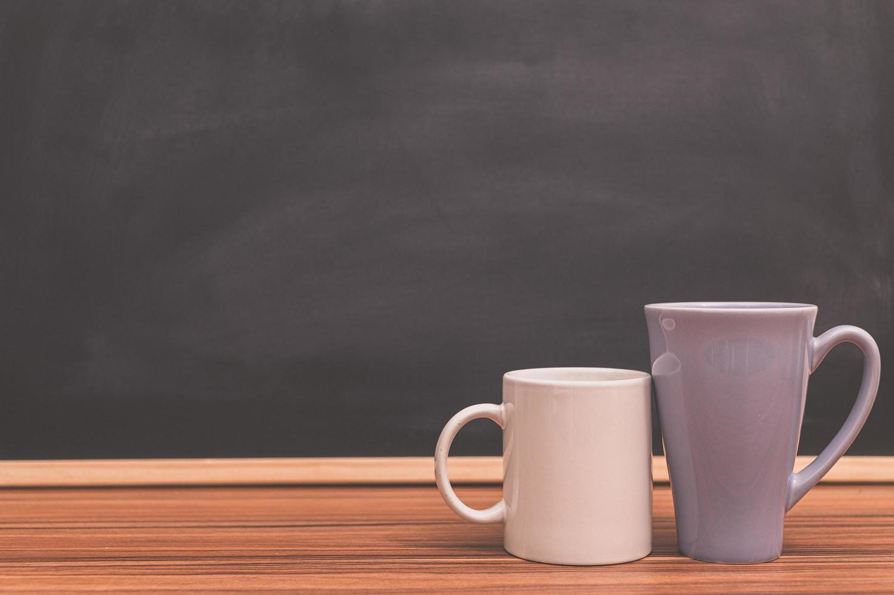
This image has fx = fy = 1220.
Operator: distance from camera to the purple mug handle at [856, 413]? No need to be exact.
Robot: 627 millimeters
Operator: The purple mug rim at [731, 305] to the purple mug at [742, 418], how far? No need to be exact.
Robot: 83 millimeters
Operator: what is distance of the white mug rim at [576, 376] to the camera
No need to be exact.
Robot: 675 millimeters
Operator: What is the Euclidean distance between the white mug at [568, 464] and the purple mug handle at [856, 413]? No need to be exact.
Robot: 152 millimeters
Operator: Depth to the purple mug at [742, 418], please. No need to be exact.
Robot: 609 millimeters
